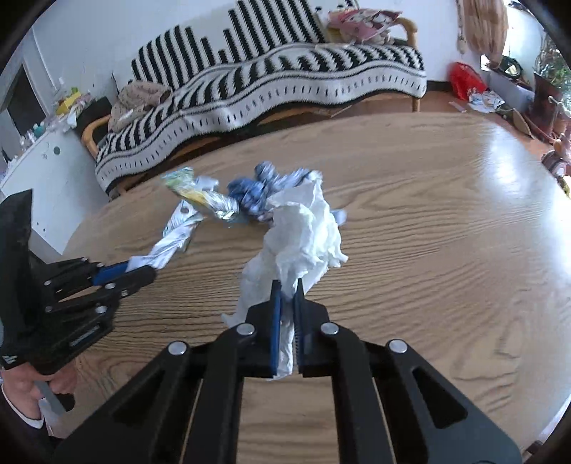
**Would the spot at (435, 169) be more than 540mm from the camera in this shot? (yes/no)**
No

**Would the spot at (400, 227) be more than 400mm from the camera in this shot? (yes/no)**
No

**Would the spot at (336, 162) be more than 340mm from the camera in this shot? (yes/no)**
No

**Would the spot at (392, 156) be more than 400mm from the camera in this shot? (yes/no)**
No

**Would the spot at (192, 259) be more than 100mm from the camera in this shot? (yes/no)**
Yes

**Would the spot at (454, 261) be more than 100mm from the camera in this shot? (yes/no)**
Yes

